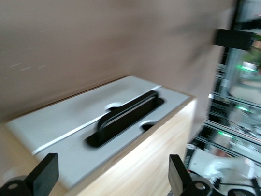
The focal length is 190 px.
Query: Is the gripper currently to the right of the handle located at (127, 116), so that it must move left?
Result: no
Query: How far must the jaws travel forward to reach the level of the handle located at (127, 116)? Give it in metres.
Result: 0.158
